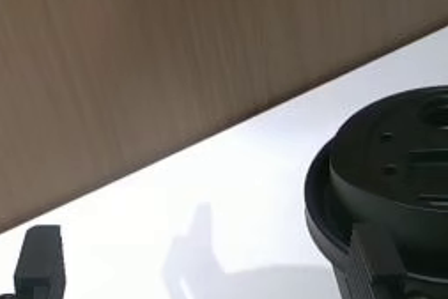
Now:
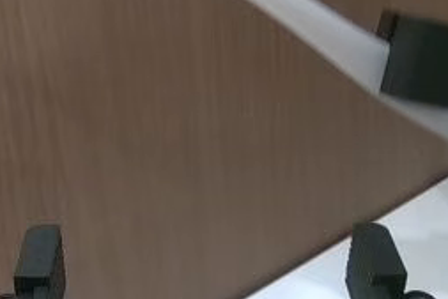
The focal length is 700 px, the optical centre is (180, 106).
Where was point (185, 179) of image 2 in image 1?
out of view
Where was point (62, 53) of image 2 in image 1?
out of view
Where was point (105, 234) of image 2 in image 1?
out of view
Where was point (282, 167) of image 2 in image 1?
out of view
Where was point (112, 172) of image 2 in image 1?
out of view
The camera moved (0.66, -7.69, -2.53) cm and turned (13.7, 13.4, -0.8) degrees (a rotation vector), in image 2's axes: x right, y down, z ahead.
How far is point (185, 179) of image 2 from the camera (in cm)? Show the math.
Same point in image 1: out of view, so can't triangulate
Estimated depth ≈ 47.5 cm
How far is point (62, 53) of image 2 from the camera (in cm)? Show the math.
Same point in image 1: out of view, so can't triangulate
Estimated depth ≈ 39.8 cm
